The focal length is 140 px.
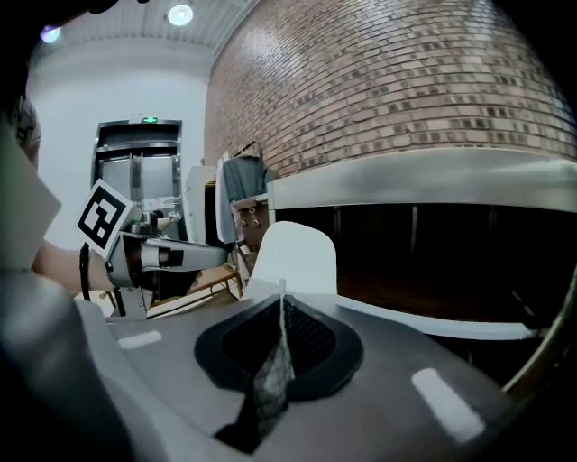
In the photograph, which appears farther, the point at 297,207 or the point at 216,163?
the point at 216,163

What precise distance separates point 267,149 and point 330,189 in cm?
108.5

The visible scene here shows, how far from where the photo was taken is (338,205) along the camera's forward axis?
244mm

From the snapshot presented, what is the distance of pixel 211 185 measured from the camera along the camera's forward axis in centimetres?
127.5

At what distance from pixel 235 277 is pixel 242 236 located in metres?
0.323

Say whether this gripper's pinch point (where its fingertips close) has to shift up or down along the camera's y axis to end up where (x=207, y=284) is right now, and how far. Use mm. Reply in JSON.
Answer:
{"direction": "down", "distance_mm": 252}

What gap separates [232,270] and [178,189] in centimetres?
281.6

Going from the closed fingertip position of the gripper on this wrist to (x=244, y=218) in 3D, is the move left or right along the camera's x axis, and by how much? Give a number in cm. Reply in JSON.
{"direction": "left", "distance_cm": 15.6}

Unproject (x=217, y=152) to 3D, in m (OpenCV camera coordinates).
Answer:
(-1.131, -1.254, 1.979)

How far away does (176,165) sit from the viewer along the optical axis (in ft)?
7.859

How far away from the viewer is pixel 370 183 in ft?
0.643

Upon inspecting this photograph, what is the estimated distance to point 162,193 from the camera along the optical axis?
2.275 m

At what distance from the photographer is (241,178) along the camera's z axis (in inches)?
33.31

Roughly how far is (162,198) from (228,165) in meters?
2.702

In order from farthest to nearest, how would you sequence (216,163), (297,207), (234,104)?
(216,163) > (234,104) > (297,207)

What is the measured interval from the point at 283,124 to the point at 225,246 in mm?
1402

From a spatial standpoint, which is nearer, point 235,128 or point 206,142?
point 235,128

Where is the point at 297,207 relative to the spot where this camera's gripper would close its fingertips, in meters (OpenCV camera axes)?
(0.034, -0.100, 0.209)

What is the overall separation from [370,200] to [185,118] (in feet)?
13.056

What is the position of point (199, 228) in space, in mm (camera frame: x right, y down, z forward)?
(-1368, 28, 1972)

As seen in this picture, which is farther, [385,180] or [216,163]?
[216,163]

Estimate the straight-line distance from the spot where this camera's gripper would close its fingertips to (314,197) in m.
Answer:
0.218

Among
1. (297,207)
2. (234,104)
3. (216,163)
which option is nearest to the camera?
(297,207)

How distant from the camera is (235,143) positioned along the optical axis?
1501 millimetres

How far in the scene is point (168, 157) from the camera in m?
2.248

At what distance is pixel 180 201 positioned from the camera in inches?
98.22

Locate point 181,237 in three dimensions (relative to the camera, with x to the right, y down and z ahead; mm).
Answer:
(-2258, 235, 2551)
